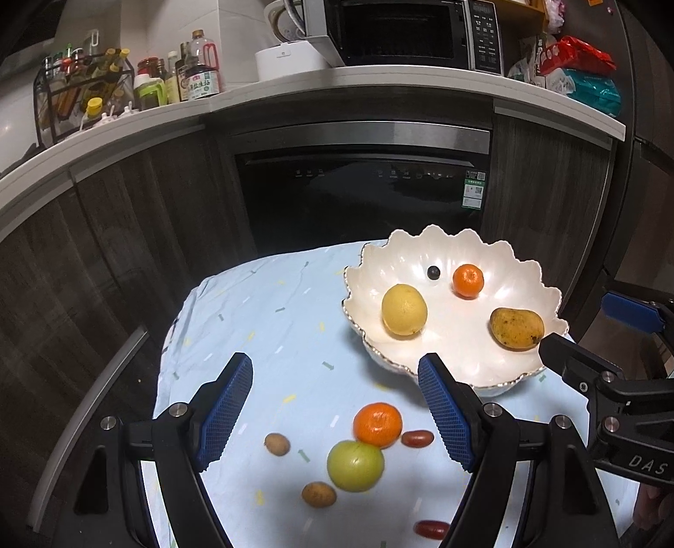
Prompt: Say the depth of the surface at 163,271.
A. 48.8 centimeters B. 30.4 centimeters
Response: A. 48.8 centimeters

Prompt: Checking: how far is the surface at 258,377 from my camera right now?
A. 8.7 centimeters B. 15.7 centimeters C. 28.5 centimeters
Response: C. 28.5 centimeters

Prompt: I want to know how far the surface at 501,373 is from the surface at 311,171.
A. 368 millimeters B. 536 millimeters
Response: B. 536 millimeters

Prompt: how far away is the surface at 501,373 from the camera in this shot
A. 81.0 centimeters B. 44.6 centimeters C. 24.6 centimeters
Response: C. 24.6 centimeters

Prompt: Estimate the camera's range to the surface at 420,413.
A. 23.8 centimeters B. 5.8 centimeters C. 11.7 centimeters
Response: A. 23.8 centimeters

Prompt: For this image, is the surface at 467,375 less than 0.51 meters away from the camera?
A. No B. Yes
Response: B. Yes

